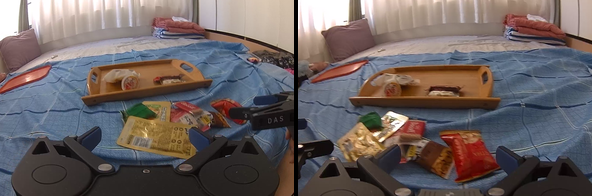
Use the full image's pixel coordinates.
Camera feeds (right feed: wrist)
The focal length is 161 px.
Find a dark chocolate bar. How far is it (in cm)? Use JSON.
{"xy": [445, 88], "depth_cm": 37.1}
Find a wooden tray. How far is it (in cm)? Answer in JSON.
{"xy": [493, 102], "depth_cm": 31.5}
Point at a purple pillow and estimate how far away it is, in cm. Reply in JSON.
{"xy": [349, 37], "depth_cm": 127.3}
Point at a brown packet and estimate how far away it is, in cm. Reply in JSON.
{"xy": [437, 159], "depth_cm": 20.3}
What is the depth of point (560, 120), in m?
0.264
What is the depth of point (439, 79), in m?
0.471
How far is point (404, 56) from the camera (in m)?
0.838
